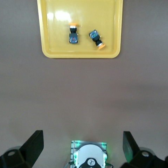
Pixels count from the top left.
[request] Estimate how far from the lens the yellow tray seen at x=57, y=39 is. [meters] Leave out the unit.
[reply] 0.601
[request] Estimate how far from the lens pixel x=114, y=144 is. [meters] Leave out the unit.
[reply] 0.736
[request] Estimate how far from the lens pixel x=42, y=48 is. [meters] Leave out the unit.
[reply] 0.587
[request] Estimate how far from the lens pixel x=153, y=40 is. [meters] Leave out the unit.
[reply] 0.572
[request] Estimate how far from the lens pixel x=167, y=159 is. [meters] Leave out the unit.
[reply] 0.093
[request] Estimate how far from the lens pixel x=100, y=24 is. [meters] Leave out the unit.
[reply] 0.572
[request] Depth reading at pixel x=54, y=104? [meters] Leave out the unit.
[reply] 0.689
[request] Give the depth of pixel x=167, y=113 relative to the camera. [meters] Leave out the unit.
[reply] 0.662
